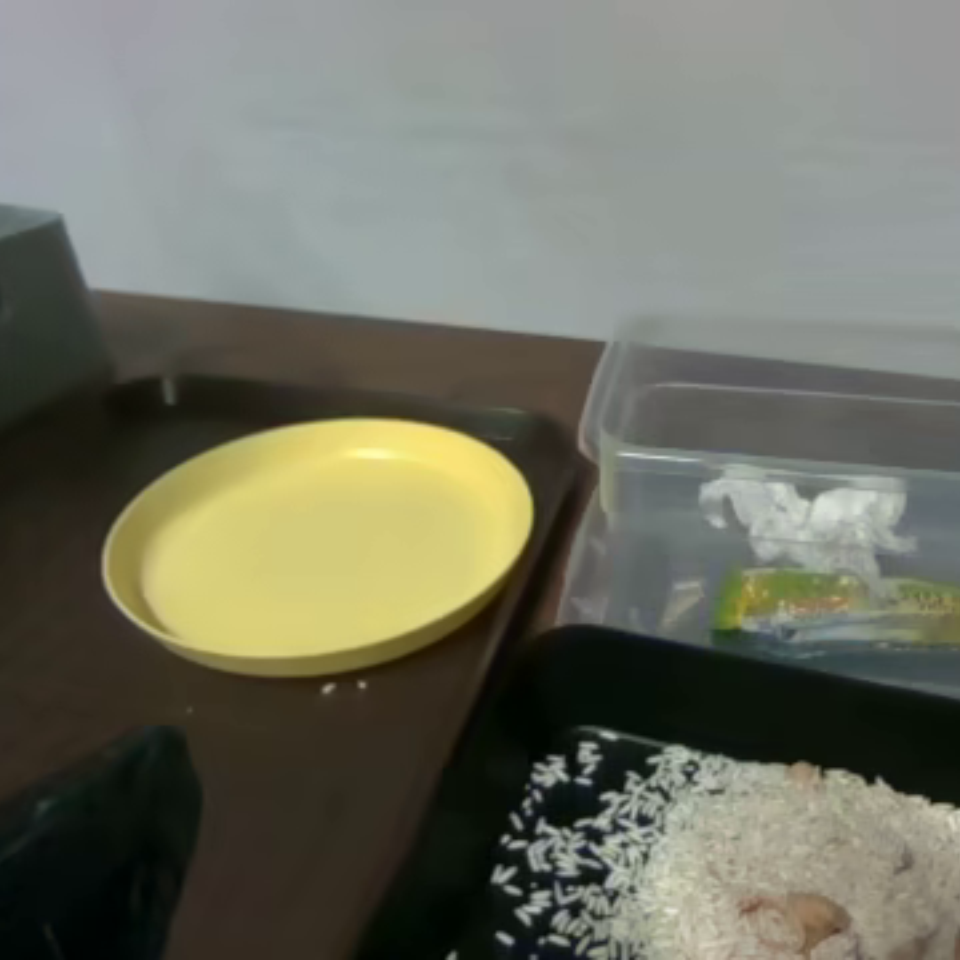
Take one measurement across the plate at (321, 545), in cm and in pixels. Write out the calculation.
Physical size ≈ 17.9 cm
Edges: (104, 571), (528, 524)
Size in pixels = √((528 − 104)² + (571 − 524)²) = 427 px
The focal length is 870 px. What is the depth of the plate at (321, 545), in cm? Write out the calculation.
Distance = focal length × physical size / size in pixels = 870 × 17.9 / 427 = 36.5 cm
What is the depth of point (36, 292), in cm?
52.1
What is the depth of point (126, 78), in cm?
60.1
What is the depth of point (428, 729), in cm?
31.0
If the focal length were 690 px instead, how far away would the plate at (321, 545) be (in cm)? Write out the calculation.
Distance = focal length × physical size / size in pixels = 690 × 17.9 / 427 = 28.9 cm
